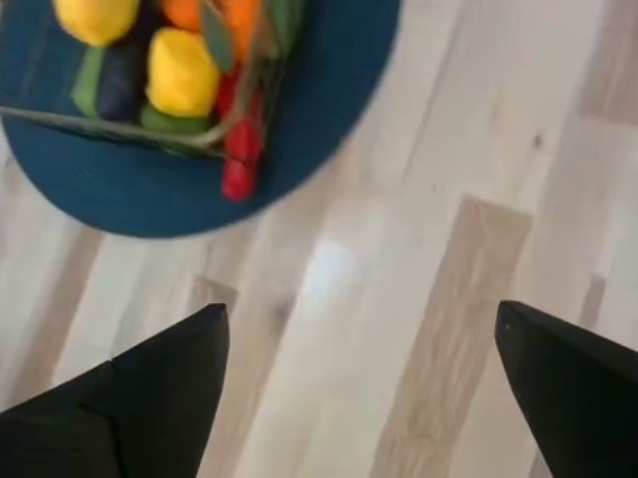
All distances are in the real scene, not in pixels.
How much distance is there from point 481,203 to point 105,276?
300 millimetres

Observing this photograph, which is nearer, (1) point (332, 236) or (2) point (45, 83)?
(1) point (332, 236)

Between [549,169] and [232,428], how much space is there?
0.29 meters

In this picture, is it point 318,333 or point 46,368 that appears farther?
point 46,368

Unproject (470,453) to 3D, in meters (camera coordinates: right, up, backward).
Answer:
(0.098, -0.138, -0.287)

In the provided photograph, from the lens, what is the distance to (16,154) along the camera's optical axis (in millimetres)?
414

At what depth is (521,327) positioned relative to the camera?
3.69 inches

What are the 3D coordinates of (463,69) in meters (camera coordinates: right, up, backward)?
(0.104, 0.122, -0.325)

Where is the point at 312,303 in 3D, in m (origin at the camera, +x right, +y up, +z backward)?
(-0.004, -0.047, -0.327)

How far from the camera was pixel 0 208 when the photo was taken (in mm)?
412

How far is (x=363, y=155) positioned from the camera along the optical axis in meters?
0.33

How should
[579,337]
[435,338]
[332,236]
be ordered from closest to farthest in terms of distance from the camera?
[579,337] → [435,338] → [332,236]

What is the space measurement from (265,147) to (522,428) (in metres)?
0.26

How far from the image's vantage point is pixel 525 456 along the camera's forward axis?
10.98 inches

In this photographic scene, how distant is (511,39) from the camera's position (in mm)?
320

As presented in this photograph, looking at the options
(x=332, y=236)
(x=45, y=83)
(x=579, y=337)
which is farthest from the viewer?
(x=45, y=83)

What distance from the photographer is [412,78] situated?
1.094 feet

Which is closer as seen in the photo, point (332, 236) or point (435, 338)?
point (435, 338)

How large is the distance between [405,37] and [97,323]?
332 mm

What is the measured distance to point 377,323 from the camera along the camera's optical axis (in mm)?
314

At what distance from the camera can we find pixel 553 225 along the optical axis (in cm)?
29.5

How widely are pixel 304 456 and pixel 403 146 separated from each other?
230mm

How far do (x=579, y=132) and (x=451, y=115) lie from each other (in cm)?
8.4
